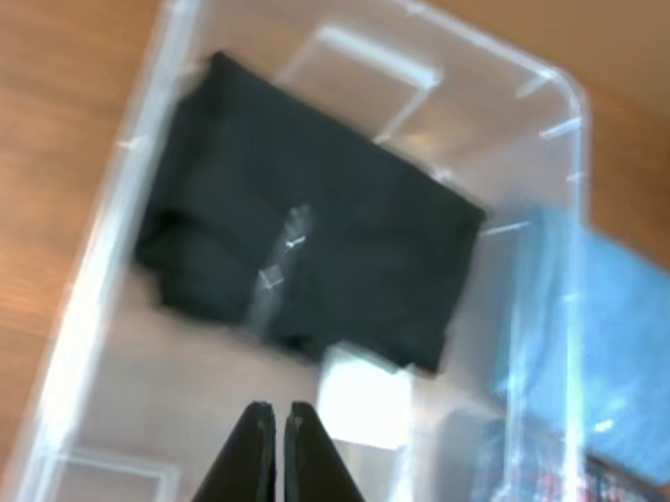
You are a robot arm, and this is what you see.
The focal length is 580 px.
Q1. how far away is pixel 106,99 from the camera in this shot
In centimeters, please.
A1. about 39.0 centimeters

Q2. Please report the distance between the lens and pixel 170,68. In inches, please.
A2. about 11.2 inches

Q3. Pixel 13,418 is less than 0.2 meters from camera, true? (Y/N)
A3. N

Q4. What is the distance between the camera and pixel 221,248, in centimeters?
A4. about 32.4 centimeters

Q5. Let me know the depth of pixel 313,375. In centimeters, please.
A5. about 40.9 centimeters

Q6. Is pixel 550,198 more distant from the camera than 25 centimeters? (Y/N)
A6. Y

